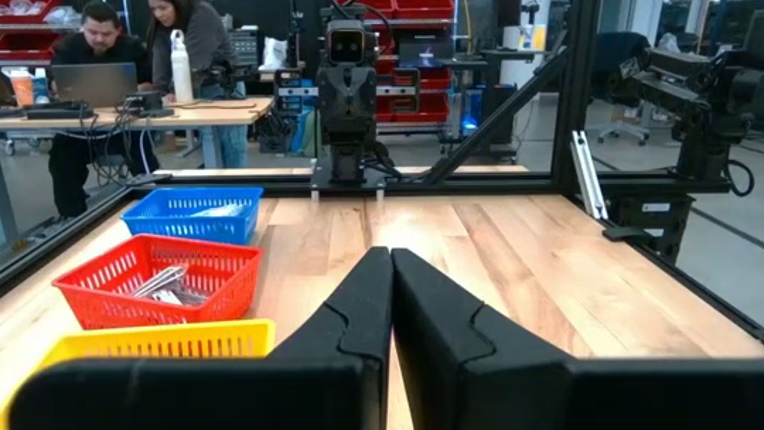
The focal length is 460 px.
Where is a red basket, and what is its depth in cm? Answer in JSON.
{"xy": [115, 279], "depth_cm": 45.2}
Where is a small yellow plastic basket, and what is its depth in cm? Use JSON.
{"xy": [238, 338], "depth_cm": 32.9}
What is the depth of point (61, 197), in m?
2.745
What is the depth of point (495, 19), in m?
3.975
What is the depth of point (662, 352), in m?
0.380
